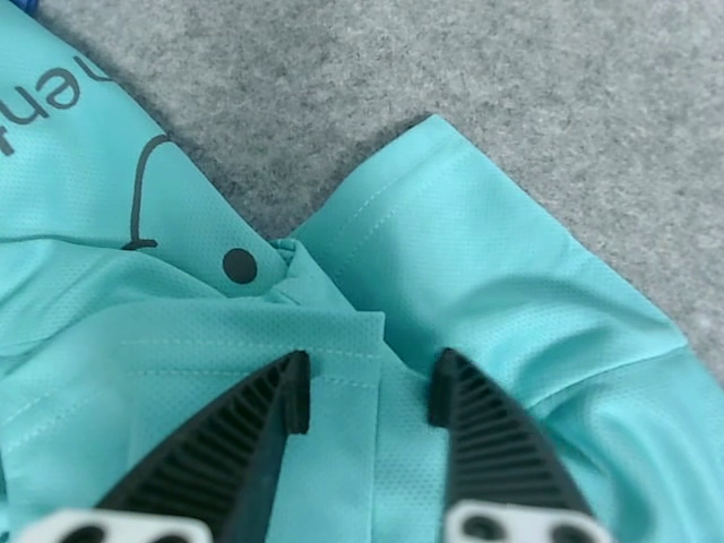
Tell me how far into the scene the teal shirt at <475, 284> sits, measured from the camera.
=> 6in.
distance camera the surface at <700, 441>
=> 5in.
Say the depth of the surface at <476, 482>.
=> 3in.
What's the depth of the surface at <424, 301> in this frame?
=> 6in.
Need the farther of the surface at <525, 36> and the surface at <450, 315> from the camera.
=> The surface at <525, 36>.
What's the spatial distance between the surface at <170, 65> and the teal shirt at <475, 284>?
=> 5in.
